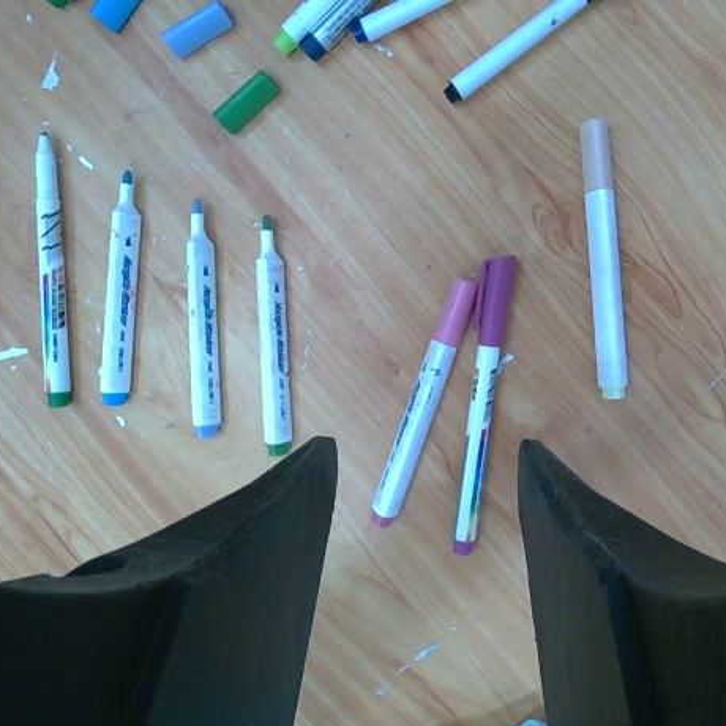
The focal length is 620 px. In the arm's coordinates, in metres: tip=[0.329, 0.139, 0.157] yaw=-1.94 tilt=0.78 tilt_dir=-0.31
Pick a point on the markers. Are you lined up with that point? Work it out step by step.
Markers: pixel (275, 338)
Going straight down, the gripper lands at: (453, 390)
Error right in the picture ≈ -0.083 m
Error up in the picture ≈ 0.024 m
Picture right, in the arm's axes = (cos(yaw), sin(yaw)) = (cos(-1.94), sin(-1.94)) = (-0.361, -0.933)
Picture up, in the arm's axes = (-sin(yaw), cos(yaw)) = (0.933, -0.361)
Move = error right × picture right + error up × picture up = -0.083 × (-0.361, -0.933) + 0.024 × (0.933, -0.361) = (0.052, 0.069) m
Target = tip + move = (0.329, 0.139) + (0.052, 0.069) = (0.381, 0.208) m
Length of the move = √(0.052² + 0.069²) = 0.086 m
Lined up (within 0.02 m)? 0.086 ≥ 0.02, so no
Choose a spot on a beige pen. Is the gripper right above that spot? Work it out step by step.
Beige pen: pixel (602, 261)
Going straight down, the gripper lands at: (453, 390)
Error right in the picture ≈ 0.065 m
Error up in the picture ≈ 0.059 m
Picture right, in the arm's axes = (cos(yaw), sin(yaw)) = (cos(-1.94), sin(-1.94)) = (-0.361, -0.933)
Picture up, in the arm's axes = (-sin(yaw), cos(yaw)) = (0.933, -0.361)
Move = error right × picture right + error up × picture up = 0.065 × (-0.361, -0.933) + 0.059 × (0.933, -0.361) = (0.032, -0.082) m
Target = tip + move = (0.329, 0.139) + (0.032, -0.082) = (0.361, 0.057) m
Length of the move = √(0.032² + (-0.082)²) = 0.088 m
Lined up (within 0.02 m)? 0.088 ≥ 0.02, so no
